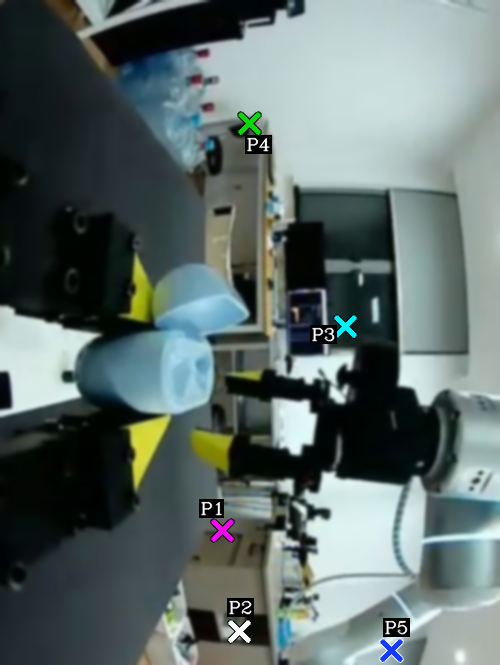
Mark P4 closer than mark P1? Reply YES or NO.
NO
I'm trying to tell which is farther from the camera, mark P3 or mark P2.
mark P3
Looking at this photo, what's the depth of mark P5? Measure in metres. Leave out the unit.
2.50
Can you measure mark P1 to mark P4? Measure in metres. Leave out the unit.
2.92
